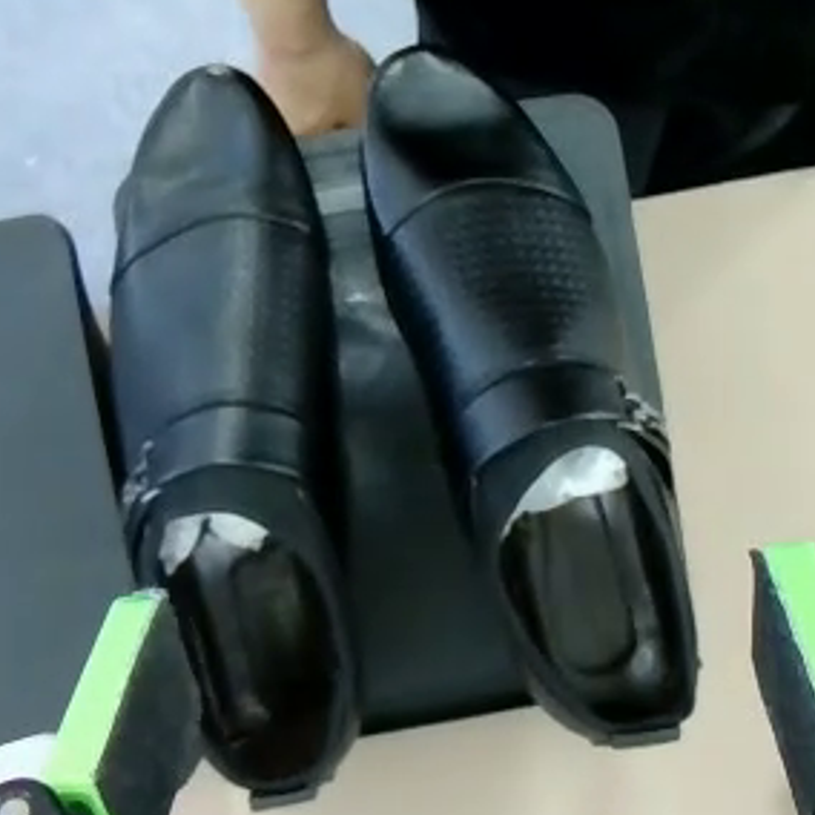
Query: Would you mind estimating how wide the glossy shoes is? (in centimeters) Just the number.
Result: 7
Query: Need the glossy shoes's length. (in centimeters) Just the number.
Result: 26
